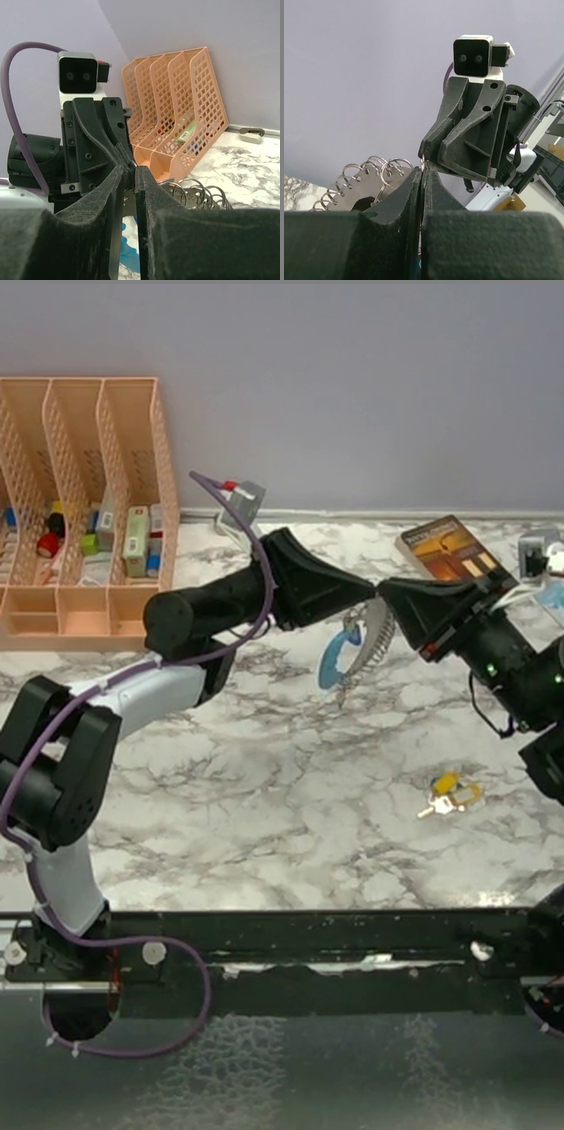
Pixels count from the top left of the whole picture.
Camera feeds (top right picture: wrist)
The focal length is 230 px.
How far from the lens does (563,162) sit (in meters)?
2.413

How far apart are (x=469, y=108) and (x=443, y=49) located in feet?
1.565

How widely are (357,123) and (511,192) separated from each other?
465mm

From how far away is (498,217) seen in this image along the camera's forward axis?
1.28 inches

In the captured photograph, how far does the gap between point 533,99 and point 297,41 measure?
55.9 centimetres

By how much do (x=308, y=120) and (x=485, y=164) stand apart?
0.585 metres

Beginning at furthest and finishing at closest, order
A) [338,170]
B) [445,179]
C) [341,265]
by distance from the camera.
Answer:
[445,179]
[338,170]
[341,265]

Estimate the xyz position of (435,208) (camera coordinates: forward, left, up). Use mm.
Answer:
(79, -4, -24)

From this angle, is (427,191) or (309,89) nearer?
(427,191)

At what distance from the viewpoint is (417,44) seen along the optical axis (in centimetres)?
62.7

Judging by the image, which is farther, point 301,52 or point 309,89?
point 309,89

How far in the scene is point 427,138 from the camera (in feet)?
0.525

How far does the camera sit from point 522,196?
8.856 feet

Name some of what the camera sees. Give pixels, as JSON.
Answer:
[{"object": "thin ring", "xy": [422, 162]}, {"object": "grey fanned plate", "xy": [363, 185]}]

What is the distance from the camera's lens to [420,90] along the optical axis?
0.684 metres

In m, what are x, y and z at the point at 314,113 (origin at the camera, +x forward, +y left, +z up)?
(0.645, 0.302, 0.072)

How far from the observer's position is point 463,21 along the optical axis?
0.628 meters

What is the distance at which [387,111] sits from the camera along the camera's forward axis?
0.689 m
